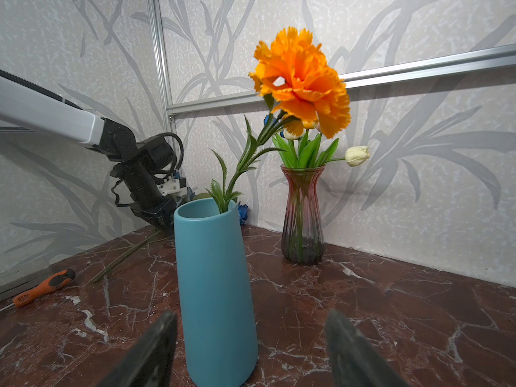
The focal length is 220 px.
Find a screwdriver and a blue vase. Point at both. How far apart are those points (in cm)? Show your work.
Screwdriver: pixel (61, 278), depth ≈ 48.6 cm
Blue vase: pixel (212, 270), depth ≈ 23.4 cm
Gap across the image ≈ 39.1 cm
Depth gap = 48.6 − 23.4 = 25.2 cm
Total distance = √(gap across the image² + depth gap²) = √(39.1² + 25.2²) = 46.5 cm
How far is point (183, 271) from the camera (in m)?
0.242
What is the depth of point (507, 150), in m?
0.407
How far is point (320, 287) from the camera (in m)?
0.443
